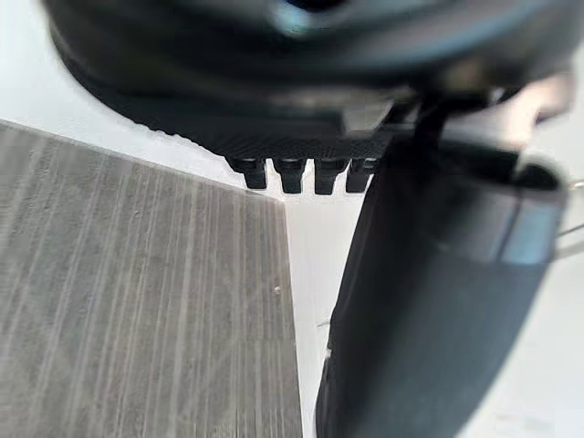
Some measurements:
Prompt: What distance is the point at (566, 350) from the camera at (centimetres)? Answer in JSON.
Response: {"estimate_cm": 27.6}

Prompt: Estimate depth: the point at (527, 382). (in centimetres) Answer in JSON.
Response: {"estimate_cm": 29.7}

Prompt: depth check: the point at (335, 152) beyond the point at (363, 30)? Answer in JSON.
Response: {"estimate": true}

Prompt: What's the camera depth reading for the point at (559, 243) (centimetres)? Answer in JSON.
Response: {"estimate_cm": 29.4}

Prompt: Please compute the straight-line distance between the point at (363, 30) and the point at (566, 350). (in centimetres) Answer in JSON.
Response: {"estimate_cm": 38.2}

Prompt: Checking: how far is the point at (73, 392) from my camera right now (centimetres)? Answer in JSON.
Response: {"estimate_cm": 43.3}

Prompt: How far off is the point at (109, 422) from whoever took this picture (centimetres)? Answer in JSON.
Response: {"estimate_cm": 44.1}

